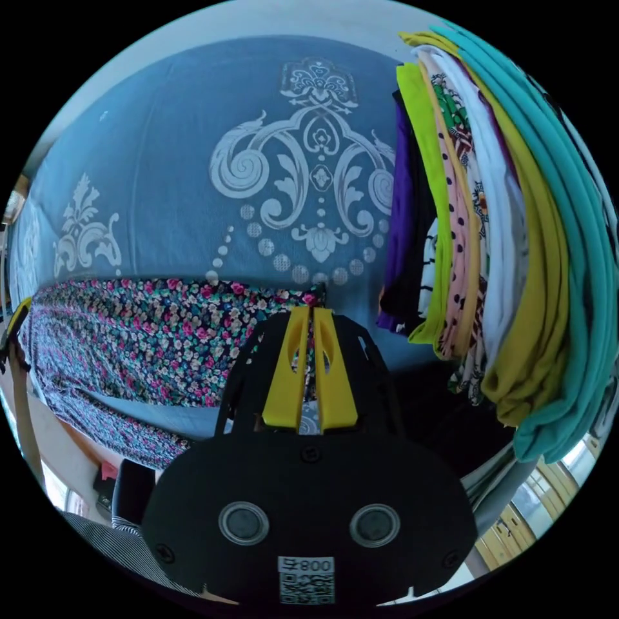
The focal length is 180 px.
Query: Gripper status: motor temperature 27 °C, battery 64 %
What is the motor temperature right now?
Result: 27 °C
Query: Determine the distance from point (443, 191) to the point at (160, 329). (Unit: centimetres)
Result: 38 cm or so.
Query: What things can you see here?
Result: I can see a black and yellow gripper, a floral cloth, a blue cover with a pale ornate pattern, and a row of folded fabrics in many colors.
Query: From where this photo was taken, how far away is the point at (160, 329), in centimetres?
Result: Looks like 21 cm.
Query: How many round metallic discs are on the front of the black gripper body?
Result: Two discs
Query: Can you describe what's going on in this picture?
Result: A gripper with yellow fingertips is at a piece of floral fabric lying on a blue patterned cover, with a row of colorful folded fabrics to the right.
